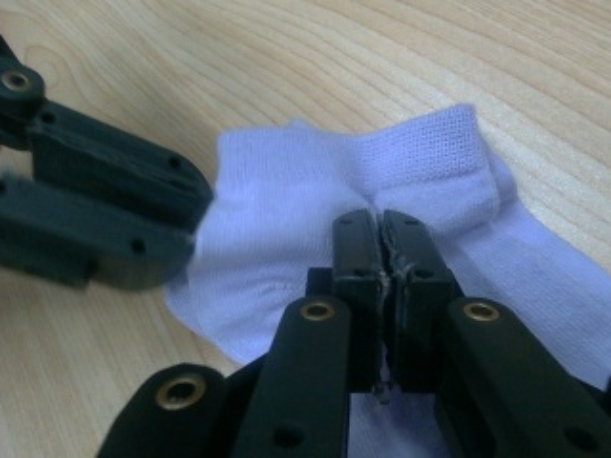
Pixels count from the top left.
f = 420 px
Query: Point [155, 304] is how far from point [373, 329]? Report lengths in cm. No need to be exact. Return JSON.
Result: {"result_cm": 9}
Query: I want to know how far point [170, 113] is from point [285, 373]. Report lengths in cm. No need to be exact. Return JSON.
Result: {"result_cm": 14}
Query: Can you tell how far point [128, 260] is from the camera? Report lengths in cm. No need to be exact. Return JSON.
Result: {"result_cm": 8}
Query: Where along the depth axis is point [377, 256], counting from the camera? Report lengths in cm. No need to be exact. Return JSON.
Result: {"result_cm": 8}
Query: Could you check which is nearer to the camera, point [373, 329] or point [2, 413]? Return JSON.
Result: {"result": "point [373, 329]"}
